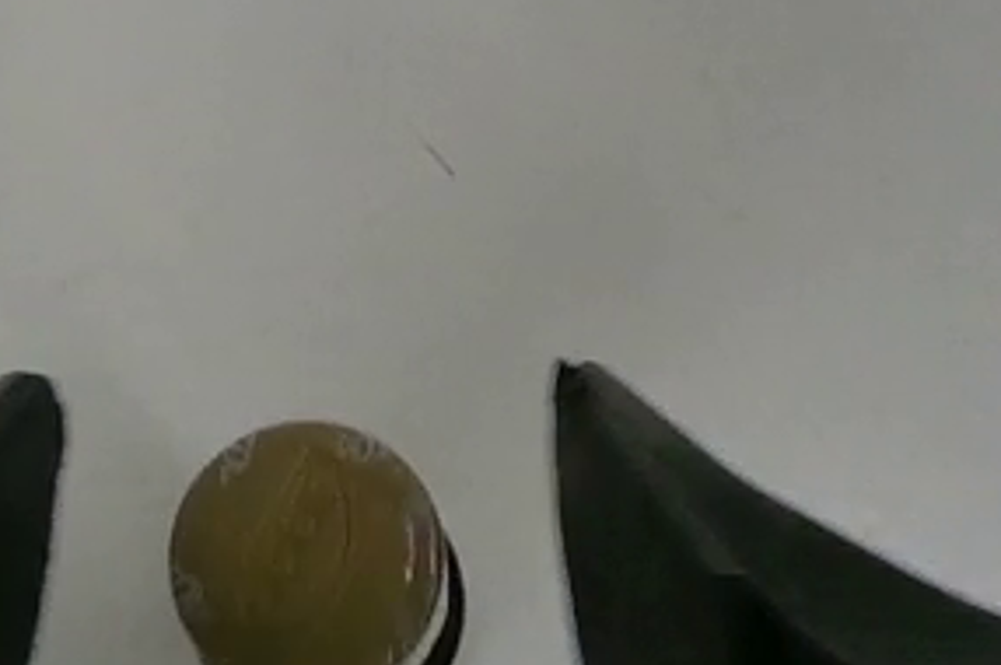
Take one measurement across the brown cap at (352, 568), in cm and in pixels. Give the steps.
Actual size ≈ 2.6 cm
Edge pixels: (191, 636), (443, 531)
Apparent size = sqrt((443 - 191)^2 + (636 - 531)^2) = 273 px
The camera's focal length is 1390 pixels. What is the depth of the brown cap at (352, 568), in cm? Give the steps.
Distance = focal length * actual size / apparent size = 1390 * 2.6 / 273 = 13.2 cm
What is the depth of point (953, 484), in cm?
28.1
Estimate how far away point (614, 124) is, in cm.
31.1
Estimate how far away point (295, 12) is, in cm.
32.3
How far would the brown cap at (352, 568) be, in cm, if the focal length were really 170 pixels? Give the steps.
Distance = focal length * actual size / apparent size = 170 * 2.6 / 273 = 1.6 cm
